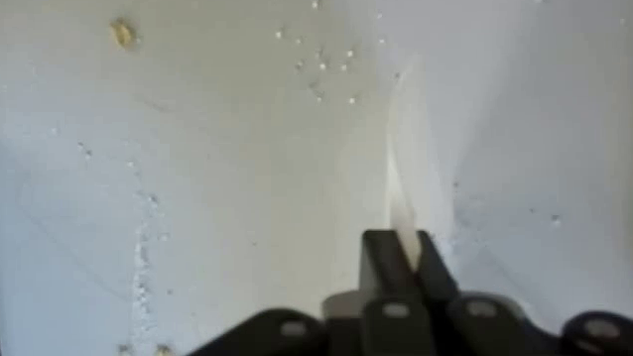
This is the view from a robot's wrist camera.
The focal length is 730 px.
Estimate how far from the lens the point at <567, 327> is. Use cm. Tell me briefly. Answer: Close to 12.6 cm.
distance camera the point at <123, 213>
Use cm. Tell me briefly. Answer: The camera is 22.8 cm from the point at <123, 213>.
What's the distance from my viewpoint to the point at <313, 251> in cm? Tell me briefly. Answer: 23.2 cm from the camera.
